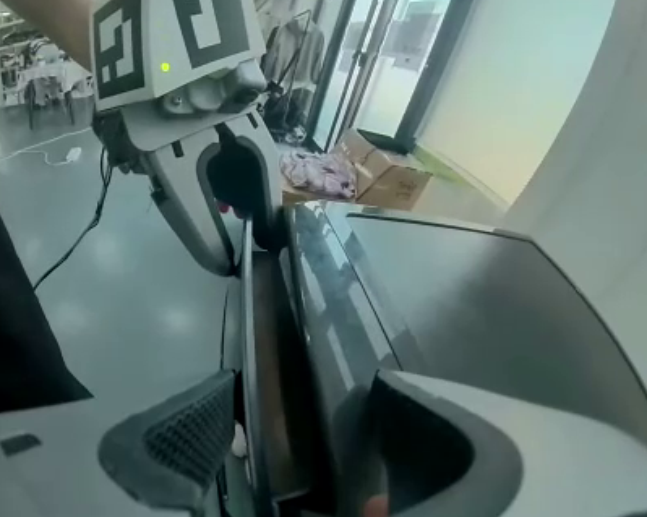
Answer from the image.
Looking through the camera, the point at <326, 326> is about 12 cm away.
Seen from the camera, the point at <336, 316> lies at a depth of 13 cm.
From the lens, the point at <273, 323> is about 13 cm away.
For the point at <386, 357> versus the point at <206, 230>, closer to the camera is the point at <386, 357>.
